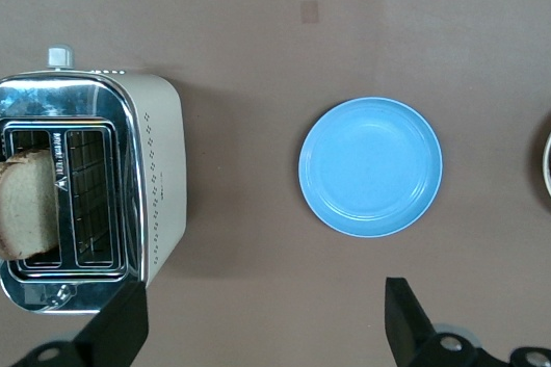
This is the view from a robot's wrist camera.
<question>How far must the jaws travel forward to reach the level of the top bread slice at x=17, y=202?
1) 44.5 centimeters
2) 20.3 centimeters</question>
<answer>2</answer>
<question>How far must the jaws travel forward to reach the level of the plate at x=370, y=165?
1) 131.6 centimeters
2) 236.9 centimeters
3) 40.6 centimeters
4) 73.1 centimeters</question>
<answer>3</answer>
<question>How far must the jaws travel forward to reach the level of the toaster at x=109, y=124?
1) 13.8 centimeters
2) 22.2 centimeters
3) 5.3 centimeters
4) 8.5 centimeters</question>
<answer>2</answer>
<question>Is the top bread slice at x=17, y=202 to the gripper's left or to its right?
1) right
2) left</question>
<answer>2</answer>
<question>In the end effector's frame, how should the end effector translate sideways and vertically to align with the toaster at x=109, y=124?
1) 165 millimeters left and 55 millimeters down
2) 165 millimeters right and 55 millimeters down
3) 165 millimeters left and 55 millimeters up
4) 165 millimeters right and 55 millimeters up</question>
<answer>3</answer>
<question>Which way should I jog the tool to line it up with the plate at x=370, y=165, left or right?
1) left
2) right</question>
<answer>2</answer>
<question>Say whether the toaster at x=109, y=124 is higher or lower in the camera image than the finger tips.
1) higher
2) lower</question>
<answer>1</answer>
